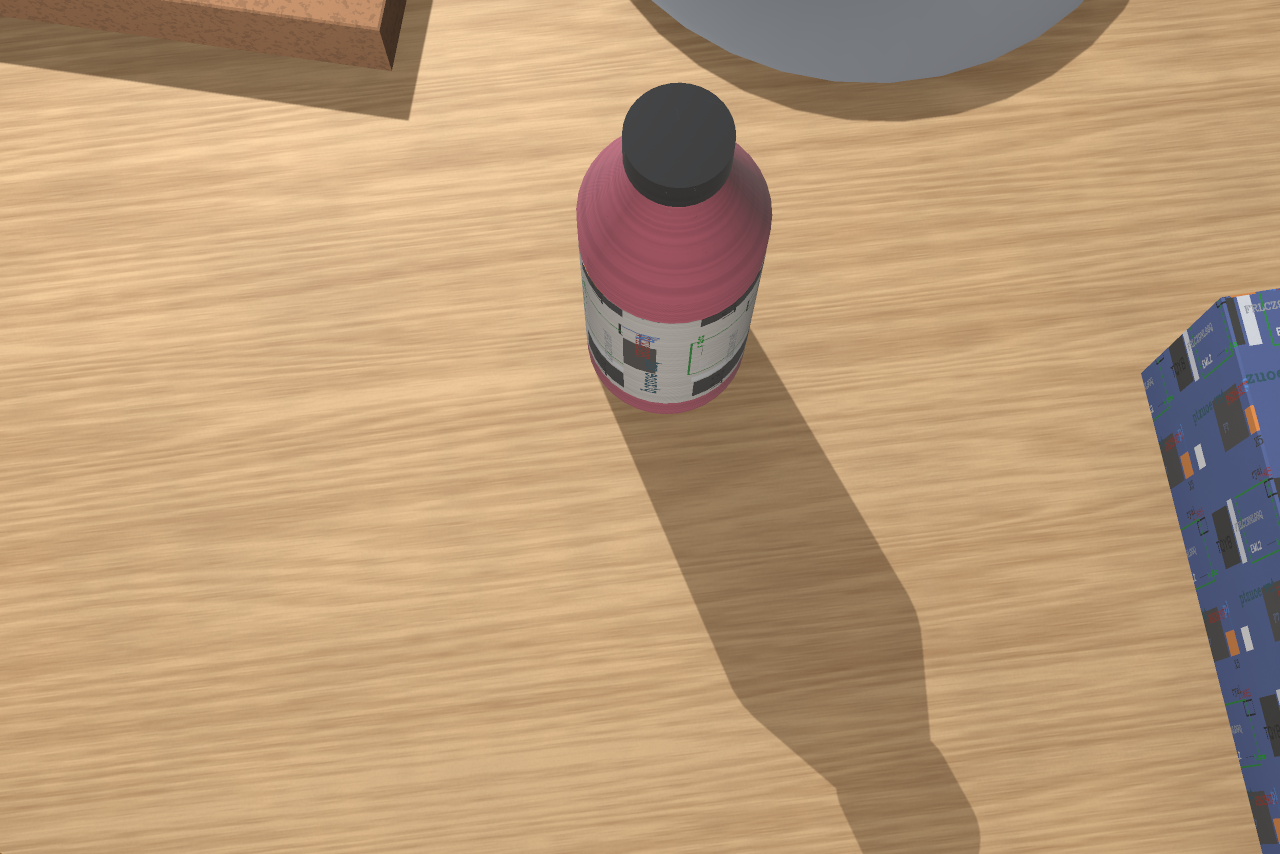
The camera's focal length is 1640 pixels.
**Is it the surface at (277, 14) or the bottle @ (671, 251) that's closer to the camera?**
bottle @ (671, 251)

**From where the camera is, is the surface at (777, 212) the more distant one compared to the surface at (1269, 676)? True or false?**
true

**Camera-to-surface at (1243, 701) range (centimeters)? Number only.**
54.9

**I'm wondering how far the surface at (981, 53) is from the bottle @ (671, 251). Use centimeters. Number only.**
21.6

**How far back from the lens is the surface at (575, 516) (centimeters)? Number only.**
58.3

**At what distance from the camera does the surface at (815, 139) appear (centimeters)? Number only.**
62.0

**From the camera, how far is the surface at (981, 53) (centimeters)? Number only.**
61.3

**Please compute the straight-line distance between the surface at (1269, 676) and the surface at (1243, 701). Use centimeters. Number only.**
2.8

